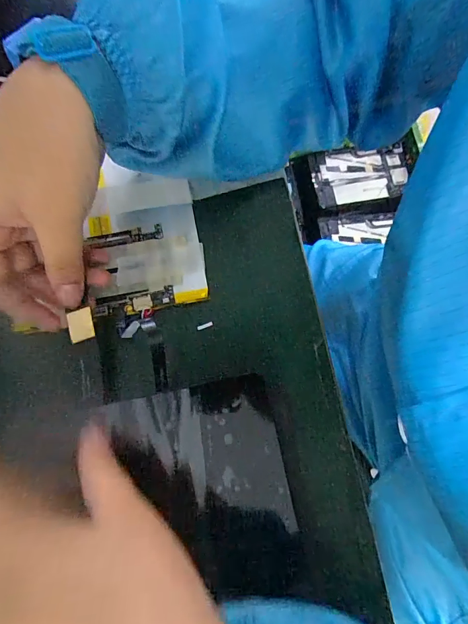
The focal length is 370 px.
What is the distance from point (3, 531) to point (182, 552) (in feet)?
0.217

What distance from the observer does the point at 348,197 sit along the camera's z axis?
34.71 inches

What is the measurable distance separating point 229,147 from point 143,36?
7.1 centimetres

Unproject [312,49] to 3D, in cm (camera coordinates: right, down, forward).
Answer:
(5.0, -16.6, 23.1)

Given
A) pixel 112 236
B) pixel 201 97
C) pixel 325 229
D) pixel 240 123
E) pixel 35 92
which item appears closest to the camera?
pixel 35 92

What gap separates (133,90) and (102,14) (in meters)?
0.032

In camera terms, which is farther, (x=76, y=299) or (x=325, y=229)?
(x=325, y=229)

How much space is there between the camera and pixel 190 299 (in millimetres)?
244

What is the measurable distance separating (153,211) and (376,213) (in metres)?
0.734

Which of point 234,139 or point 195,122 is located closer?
point 195,122

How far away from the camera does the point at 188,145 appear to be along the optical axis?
0.210 m

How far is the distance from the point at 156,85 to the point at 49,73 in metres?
0.048

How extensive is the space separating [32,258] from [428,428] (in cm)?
23.0

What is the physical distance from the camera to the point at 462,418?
169 mm

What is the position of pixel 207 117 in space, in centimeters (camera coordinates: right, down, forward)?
(-1.5, -10.7, 20.1)

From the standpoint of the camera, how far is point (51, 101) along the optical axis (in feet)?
0.539

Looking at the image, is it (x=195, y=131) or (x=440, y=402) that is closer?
(x=440, y=402)

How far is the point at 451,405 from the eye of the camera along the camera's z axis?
17.1cm

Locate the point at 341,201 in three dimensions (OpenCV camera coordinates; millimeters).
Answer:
(258, -264, 879)

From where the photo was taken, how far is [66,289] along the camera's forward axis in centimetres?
20.0

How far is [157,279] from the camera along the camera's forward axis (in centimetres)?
24.3

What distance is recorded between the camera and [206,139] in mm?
209

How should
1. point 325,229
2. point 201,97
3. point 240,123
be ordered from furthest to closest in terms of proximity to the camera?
point 325,229, point 240,123, point 201,97
